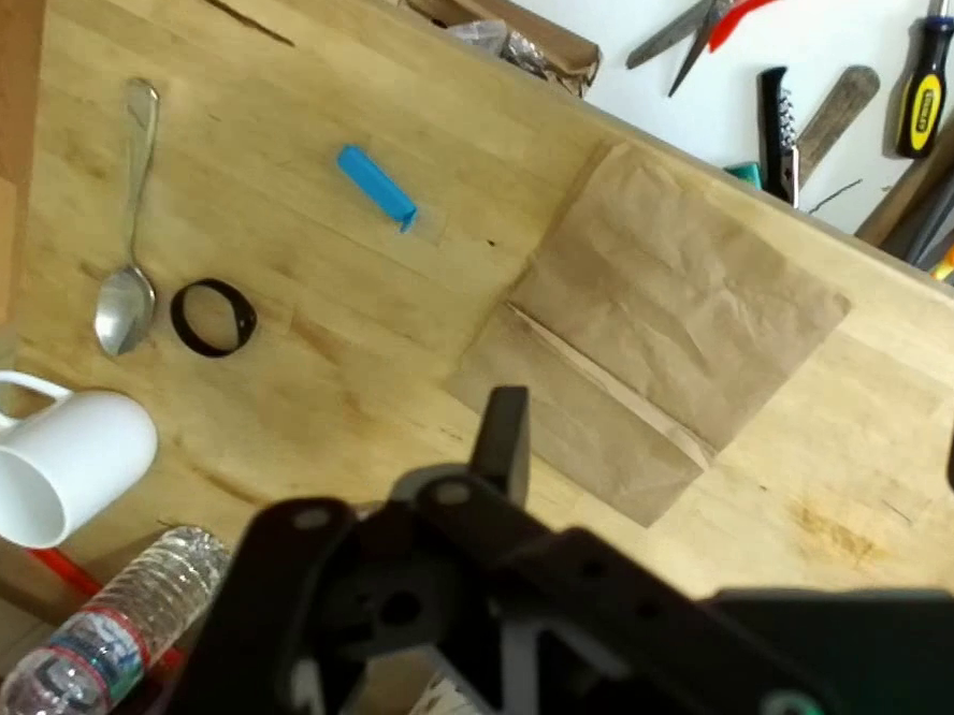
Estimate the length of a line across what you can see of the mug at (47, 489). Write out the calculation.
Physical size ≈ 11.0 cm
Edge pixels: (35, 548), (69, 391)
Size in pixels = √((69 − 35)² + (548 − 391)²) = 161 px
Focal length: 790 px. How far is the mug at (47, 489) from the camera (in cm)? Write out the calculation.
Depth = focal length × physical size ÷ size in pixels = 790 × 11.0 ÷ 161 = 54.0 cm
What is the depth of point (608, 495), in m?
0.530
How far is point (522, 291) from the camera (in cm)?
48.4
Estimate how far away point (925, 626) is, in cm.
9.1
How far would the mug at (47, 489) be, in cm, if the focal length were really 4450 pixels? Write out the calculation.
Depth = focal length × physical size ÷ size in pixels = 4450 × 11.0 ÷ 161 = 304.0 cm
